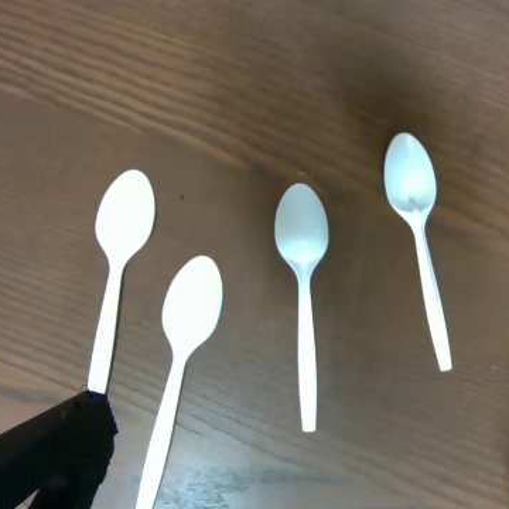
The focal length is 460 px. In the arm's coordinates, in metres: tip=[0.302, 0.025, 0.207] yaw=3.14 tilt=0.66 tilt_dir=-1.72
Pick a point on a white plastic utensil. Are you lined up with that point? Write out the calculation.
White plastic utensil: pixel (409, 164)
Going straight down, the gripper lands at: (283, 368)
Error right in the image ≈ 0.086 m
Error up in the image ≈ 0.142 m
Image right, in the arm's axes = (cos(yaw), sin(yaw)) = (cos(3.14), sin(3.14)) = (-1.000, 0.002)
Image up, in the arm's axes = (-sin(yaw), cos(yaw)) = (-0.002, -1.000)
Move = error right * image right + error up * image up = 0.086 * (-1.000, 0.002) + 0.142 * (-0.002, -1.000) = (-0.086, -0.142) m
Target = tip + move = (0.302, 0.025) + (-0.086, -0.142) = (0.216, -0.117) m
Length of the move = sqrt((-0.086)^2 + (-0.142)^2) = 0.166 m
Lined up (within 0.02 m)? 0.166 >= 0.02, so no
